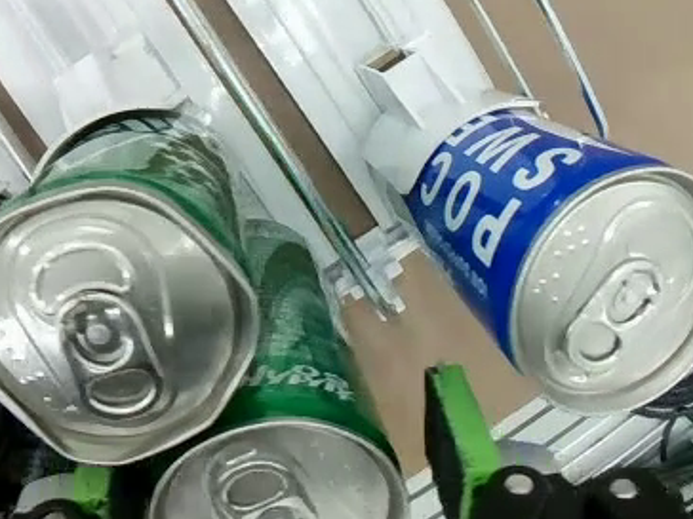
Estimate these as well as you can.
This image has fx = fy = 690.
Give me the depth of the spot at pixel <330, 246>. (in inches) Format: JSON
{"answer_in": 9.9}
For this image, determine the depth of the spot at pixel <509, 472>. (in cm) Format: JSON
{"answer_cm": 11.3}
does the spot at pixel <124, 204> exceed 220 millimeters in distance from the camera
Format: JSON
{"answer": false}
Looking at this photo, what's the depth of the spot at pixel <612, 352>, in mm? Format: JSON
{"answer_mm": 128}
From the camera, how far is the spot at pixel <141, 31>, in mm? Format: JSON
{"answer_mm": 215}
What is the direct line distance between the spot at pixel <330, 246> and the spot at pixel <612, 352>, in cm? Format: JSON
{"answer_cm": 13.8}
